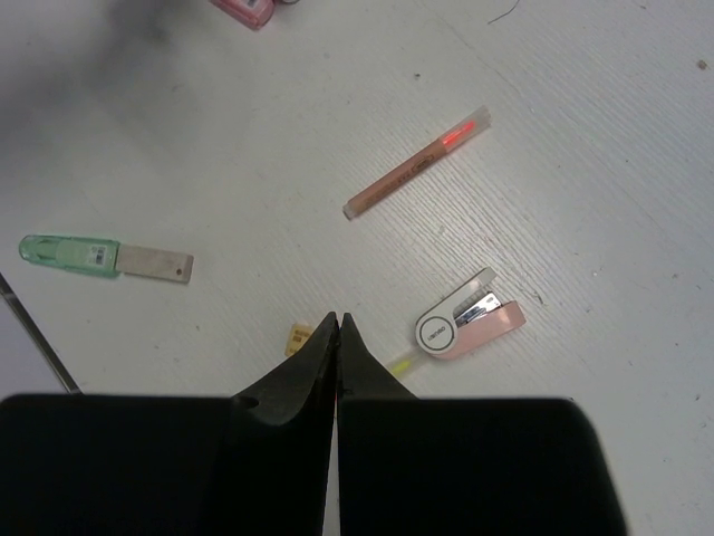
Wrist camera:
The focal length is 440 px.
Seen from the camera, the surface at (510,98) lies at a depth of 303 mm.
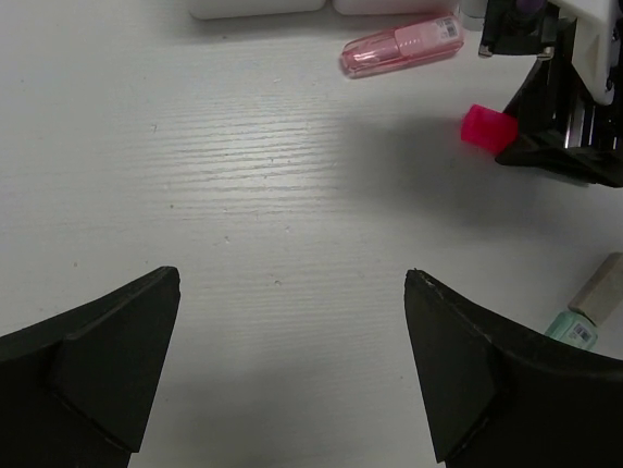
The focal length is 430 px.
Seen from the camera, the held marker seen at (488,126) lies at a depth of 282 mm.
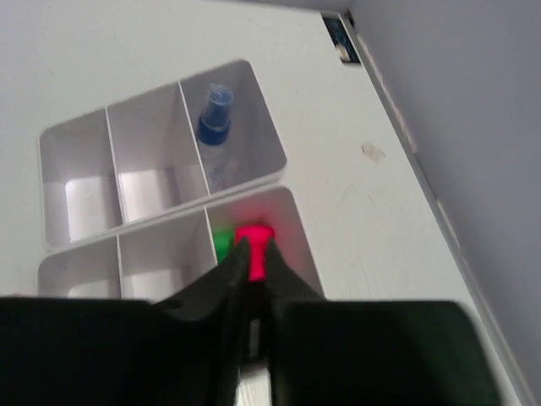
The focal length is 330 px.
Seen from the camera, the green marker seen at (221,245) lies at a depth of 223 mm.
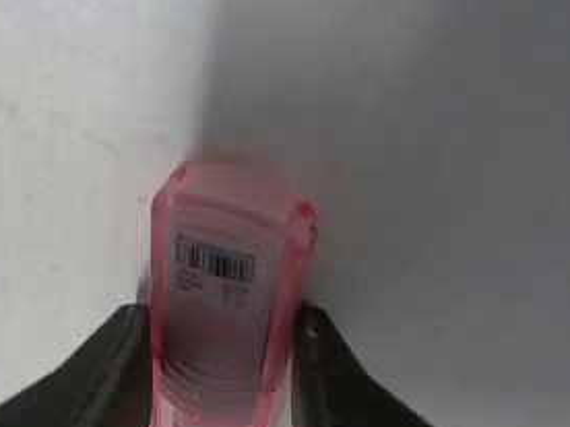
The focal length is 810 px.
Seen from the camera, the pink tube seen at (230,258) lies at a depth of 126 mm.
